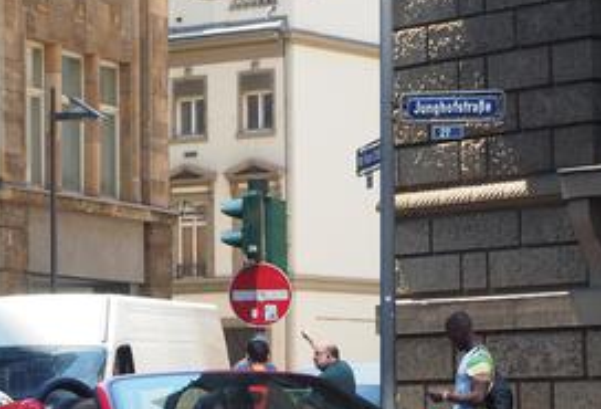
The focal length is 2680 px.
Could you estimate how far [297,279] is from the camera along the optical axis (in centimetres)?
6858

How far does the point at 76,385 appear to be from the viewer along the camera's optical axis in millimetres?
11596

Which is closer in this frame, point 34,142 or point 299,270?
point 34,142

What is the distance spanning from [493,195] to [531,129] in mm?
709

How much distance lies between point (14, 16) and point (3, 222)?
3.24 m

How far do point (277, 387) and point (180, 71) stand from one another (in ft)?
196

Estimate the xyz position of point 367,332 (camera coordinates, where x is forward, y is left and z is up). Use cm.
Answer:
(7043, -177, -337)

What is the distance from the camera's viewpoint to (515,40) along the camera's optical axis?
2442cm

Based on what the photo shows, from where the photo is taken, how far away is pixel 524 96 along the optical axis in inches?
958

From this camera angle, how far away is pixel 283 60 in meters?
69.1

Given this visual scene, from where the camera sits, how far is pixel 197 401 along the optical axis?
1108cm

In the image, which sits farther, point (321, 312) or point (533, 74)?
point (321, 312)

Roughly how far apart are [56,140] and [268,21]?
29.7m

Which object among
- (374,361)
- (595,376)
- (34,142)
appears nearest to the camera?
(595,376)

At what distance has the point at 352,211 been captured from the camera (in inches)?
2768

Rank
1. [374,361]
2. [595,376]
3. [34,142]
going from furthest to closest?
[374,361], [34,142], [595,376]

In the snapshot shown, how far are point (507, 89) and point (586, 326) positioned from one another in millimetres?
2344

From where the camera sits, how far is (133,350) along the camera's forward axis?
25.3m

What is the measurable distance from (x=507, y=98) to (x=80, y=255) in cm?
1891

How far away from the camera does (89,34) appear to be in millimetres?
43419

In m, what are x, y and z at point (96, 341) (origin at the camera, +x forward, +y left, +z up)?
(24.92, 1.91, -1.28)

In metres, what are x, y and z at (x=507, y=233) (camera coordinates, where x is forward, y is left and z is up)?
(24.56, -1.89, -0.26)

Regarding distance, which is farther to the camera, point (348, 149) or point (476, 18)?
point (348, 149)
